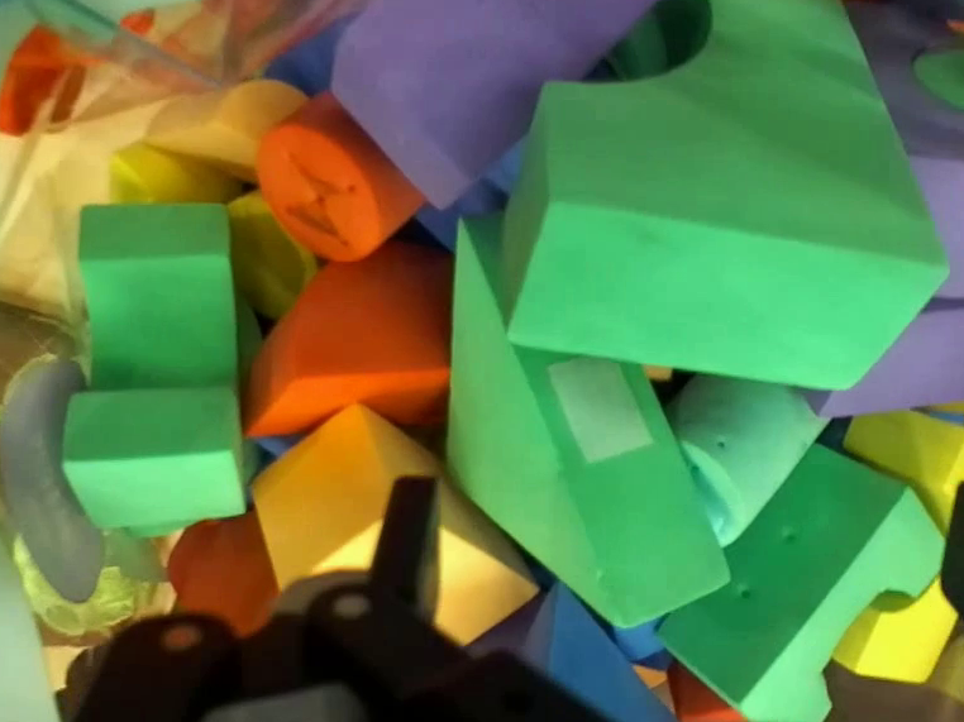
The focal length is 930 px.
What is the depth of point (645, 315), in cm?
18.0
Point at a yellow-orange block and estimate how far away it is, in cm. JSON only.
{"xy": [325, 484], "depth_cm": 24.9}
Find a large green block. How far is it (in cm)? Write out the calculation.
Position in the image: (724, 247)
Opposite edges: (532, 133), (917, 188)
Apparent span = √((917 − 532)² + (188 − 133)²) = 389 px
True span ≈ 7.5 cm
Distance = focal length × true span ÷ apparent span = 930 × 7.5 ÷ 389 = 17.9 cm
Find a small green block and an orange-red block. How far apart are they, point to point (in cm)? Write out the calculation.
Small green block: at (151, 436), depth ≈ 23.4 cm
Orange-red block: at (358, 345), depth ≈ 24.7 cm
Difference in the image plane ≈ 5.6 cm
Depth difference = 24.7 − 23.4 = 1.3 cm
Straight-line distance = √(difference in the image plane² + depth difference²) = √(5.6² + 1.3²) = 5.7 cm
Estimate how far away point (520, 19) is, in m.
0.18
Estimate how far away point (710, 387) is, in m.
0.26
